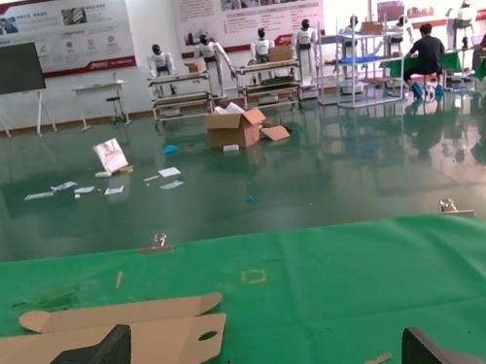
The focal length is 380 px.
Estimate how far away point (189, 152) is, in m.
4.703
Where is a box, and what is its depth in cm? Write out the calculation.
Pixel: (227, 129)
Opposite edges: (208, 132), (259, 127)
Apparent size = √((259 − 208)² + (132 − 127)²) = 51 px
Real size ≈ 59.2 cm
Depth = focal length × real size / apparent size = 380 × 59.2 / 51 = 441.1 cm
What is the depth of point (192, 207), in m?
3.123
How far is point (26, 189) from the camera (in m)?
3.989
